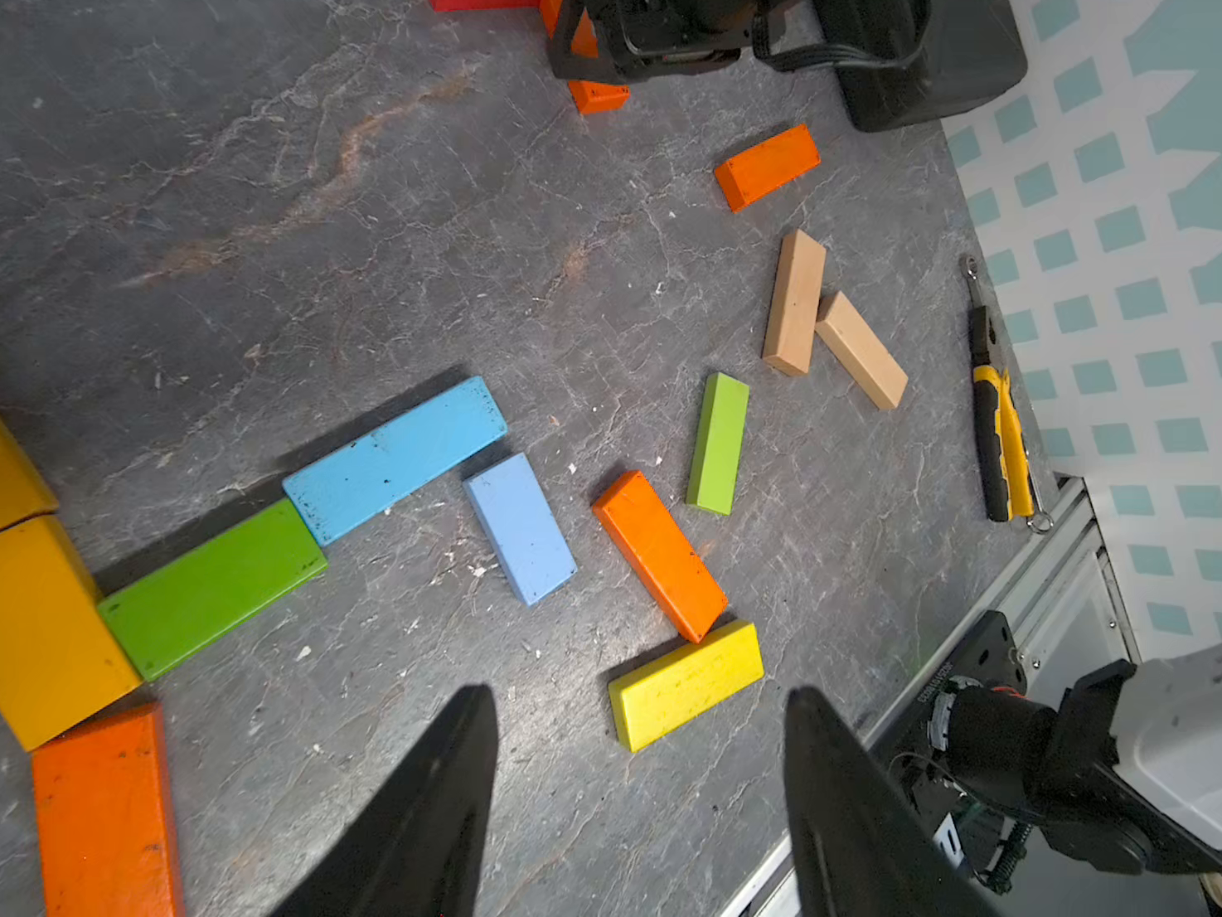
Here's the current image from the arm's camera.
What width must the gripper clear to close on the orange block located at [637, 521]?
3.2 cm.
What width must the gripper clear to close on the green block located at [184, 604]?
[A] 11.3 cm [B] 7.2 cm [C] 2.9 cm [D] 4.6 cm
[C]
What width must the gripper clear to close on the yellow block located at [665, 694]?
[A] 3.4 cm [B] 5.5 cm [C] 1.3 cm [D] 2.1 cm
[A]
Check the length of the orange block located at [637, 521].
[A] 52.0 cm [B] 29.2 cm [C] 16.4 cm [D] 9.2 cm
[D]
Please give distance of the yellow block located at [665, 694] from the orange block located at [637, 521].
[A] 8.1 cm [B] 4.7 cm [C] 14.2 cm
[A]
